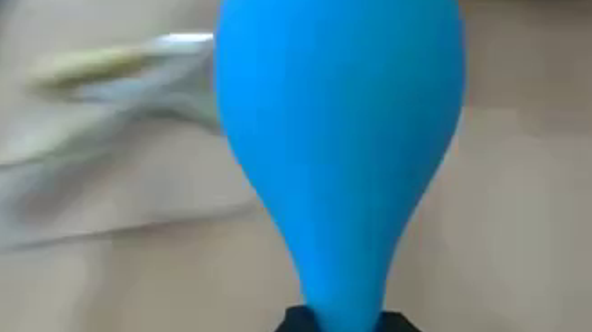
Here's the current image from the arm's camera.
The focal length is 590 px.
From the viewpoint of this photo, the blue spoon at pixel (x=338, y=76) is 0.099 metres away.
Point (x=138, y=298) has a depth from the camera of 0.296 metres.
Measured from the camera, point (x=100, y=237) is 0.328 metres away.
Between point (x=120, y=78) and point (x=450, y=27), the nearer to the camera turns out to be point (x=450, y=27).
